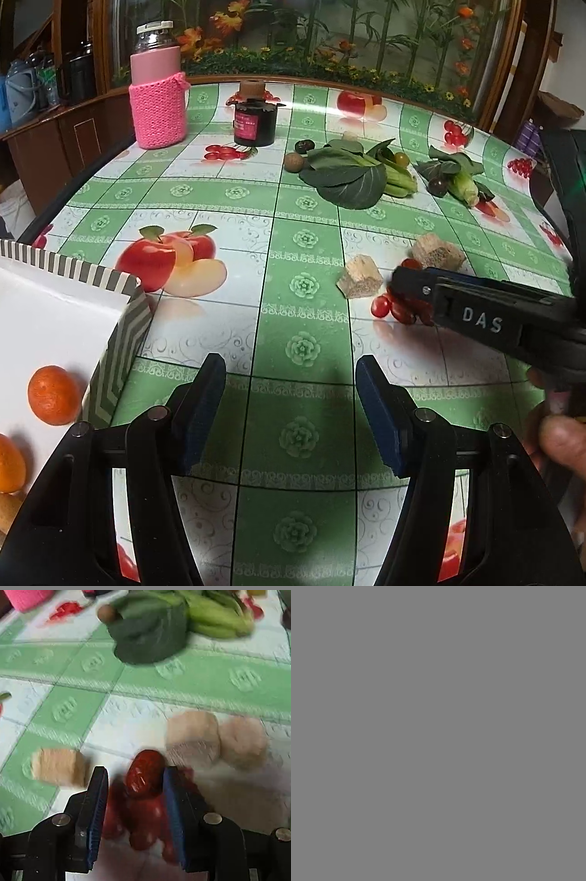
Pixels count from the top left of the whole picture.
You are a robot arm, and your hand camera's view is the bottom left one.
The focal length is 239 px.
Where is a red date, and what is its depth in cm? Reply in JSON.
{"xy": [144, 779], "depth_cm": 11.9}
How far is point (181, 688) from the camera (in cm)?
16.7
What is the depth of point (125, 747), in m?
0.15
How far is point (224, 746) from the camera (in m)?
0.12
